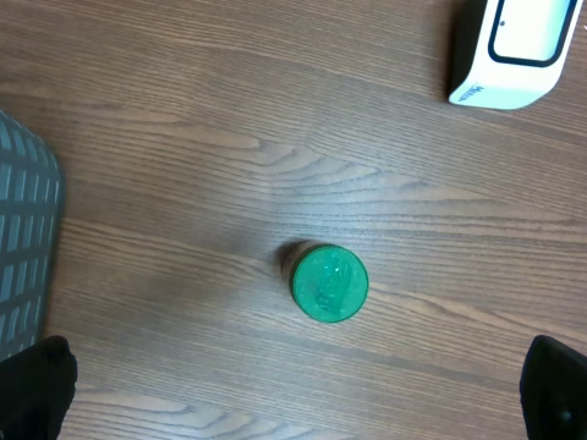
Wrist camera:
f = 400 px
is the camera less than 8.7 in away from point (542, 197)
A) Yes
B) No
B

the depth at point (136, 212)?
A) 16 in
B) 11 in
A

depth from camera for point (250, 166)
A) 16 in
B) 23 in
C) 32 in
A

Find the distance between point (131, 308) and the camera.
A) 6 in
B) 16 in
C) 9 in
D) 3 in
B

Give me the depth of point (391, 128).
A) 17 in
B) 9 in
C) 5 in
A

